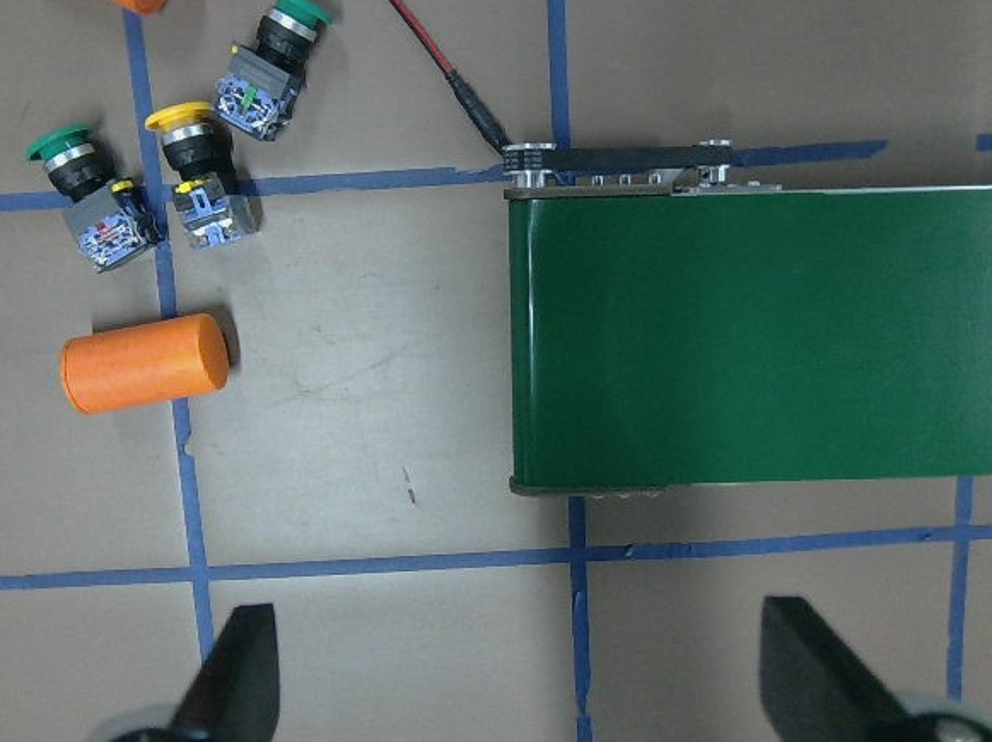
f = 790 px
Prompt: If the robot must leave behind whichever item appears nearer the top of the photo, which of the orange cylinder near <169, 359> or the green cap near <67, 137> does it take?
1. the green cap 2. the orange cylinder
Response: 2

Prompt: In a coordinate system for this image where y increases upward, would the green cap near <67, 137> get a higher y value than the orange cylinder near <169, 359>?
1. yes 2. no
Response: 1

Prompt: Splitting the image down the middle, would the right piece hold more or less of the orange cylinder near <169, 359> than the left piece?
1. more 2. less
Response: 2

